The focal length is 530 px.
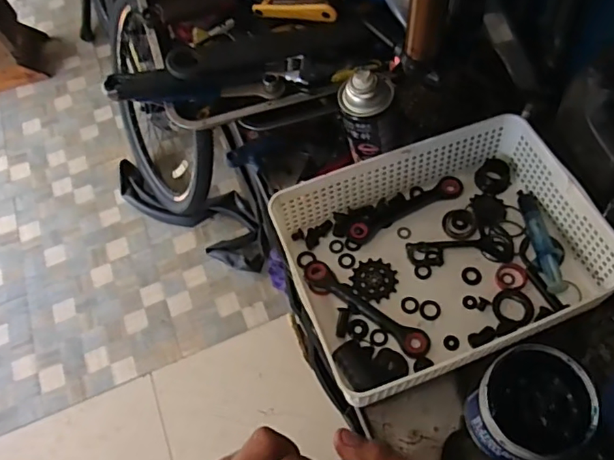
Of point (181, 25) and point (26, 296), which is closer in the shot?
point (181, 25)

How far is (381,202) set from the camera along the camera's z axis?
26.13 inches

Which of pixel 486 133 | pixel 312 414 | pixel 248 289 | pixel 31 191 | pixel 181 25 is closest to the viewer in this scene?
pixel 486 133

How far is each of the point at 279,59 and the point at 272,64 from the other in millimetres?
12

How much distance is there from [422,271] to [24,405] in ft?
4.499

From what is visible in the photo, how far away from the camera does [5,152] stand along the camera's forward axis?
6.534 feet

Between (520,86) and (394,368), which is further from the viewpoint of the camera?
(520,86)

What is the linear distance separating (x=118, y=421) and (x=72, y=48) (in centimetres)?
162.7

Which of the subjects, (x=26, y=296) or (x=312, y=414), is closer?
(x=312, y=414)

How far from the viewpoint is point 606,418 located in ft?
1.727

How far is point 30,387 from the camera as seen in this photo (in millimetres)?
1555

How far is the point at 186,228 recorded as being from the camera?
1754 millimetres

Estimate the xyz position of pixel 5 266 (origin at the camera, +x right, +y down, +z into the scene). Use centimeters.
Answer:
(-96.3, 11.8, 176.0)

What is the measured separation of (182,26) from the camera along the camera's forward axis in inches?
30.98

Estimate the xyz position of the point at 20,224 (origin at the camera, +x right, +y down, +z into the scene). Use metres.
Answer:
(-0.964, -0.016, 1.849)

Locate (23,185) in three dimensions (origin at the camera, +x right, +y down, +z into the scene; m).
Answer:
(-0.995, -0.156, 1.933)

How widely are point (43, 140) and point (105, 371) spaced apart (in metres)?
0.954

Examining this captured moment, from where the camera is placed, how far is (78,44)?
91.66 inches

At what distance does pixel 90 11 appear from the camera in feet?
7.543

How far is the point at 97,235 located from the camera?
5.880 feet

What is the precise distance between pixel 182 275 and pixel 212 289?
4.69 inches

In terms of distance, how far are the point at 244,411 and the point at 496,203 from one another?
1.005 meters

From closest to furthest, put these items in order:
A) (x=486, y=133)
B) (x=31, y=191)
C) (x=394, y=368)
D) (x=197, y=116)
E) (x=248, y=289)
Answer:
(x=394, y=368) < (x=486, y=133) < (x=197, y=116) < (x=248, y=289) < (x=31, y=191)
